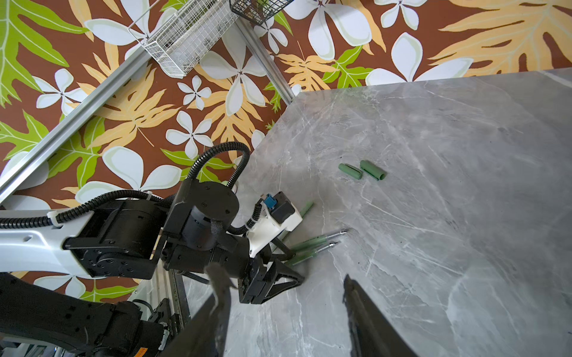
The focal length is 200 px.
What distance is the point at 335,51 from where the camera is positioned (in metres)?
0.540

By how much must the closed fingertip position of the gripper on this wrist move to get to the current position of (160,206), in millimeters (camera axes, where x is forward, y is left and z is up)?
(153, 153, 16)

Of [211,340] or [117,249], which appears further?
[117,249]

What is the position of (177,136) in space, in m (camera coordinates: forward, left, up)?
(0.656, 0.354, 0.126)

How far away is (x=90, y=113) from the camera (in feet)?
1.661

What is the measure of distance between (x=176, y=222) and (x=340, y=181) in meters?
0.312

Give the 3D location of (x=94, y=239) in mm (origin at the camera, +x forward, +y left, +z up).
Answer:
(212, 201, -61)

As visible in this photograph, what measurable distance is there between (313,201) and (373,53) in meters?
0.359

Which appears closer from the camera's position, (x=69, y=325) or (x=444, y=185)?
(x=444, y=185)

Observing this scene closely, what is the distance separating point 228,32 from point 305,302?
0.767 m

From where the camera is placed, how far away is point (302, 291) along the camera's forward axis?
0.338 meters

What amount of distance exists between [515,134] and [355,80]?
14.84 inches

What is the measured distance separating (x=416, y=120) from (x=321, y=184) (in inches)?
8.65

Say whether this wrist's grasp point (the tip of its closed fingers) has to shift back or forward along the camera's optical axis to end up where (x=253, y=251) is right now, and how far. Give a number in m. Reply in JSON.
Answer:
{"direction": "forward", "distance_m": 0.193}

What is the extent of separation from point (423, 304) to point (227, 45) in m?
0.801

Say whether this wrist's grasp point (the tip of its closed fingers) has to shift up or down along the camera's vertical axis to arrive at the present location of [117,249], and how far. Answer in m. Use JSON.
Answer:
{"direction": "down", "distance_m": 0.020}

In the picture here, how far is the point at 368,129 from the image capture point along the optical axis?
457 mm

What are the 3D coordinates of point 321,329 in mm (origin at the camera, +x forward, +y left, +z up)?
(291, -52, -205)

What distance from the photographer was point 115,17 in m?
0.515

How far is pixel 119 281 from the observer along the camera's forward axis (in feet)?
2.129

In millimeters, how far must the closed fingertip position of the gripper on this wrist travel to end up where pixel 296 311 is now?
279

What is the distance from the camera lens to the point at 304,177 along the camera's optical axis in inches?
19.66

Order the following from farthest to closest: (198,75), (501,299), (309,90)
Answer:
(309,90), (198,75), (501,299)

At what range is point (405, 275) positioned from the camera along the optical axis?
0.881 feet

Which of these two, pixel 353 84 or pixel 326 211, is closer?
pixel 326 211

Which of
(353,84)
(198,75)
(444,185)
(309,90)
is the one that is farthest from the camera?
(309,90)

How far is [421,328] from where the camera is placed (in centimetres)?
23.1
